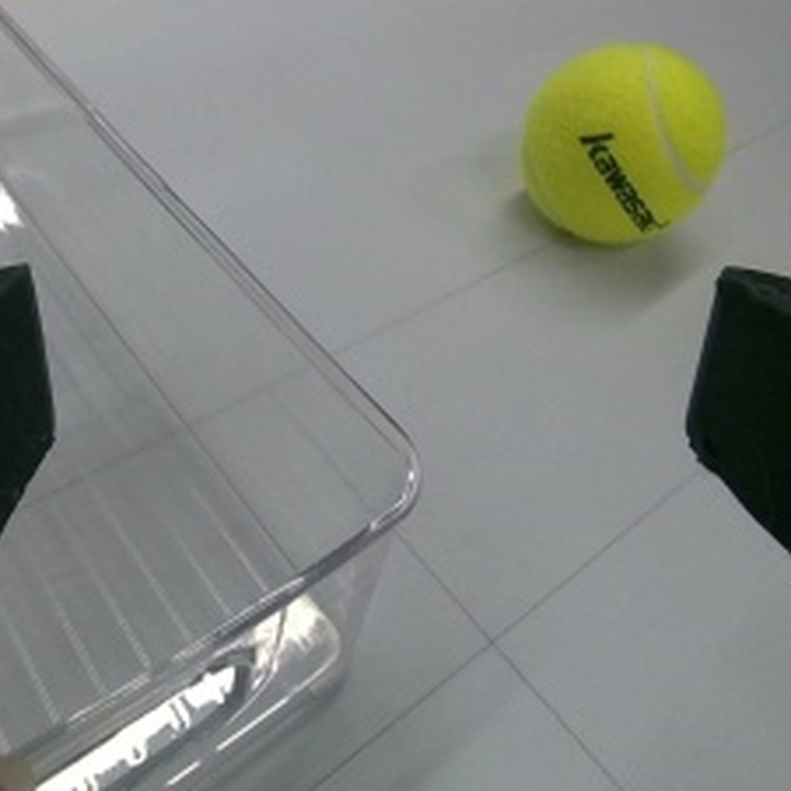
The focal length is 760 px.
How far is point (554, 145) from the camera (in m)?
0.248
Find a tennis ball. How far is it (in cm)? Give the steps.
Pixel: (624, 127)
Endpoints: (623, 43), (623, 243)
Apparent size = 243 - 43 = 200 px
Actual size: about 6.4 cm
Depth = focal length * actual size / apparent size = 760 * 6.4 / 200 = 24.3 cm
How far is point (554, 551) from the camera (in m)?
0.192
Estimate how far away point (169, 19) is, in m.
0.369
